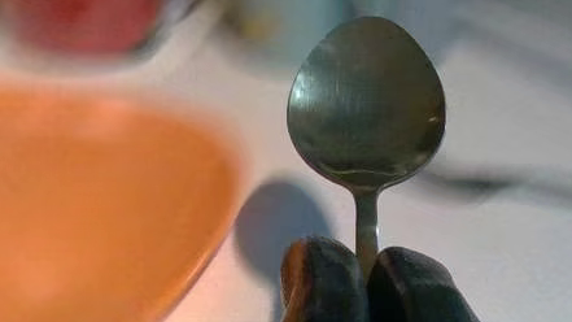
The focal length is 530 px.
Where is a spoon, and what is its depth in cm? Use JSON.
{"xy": [367, 108], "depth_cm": 14.1}
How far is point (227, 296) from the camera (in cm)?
18.7
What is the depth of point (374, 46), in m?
0.147
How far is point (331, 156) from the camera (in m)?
0.138
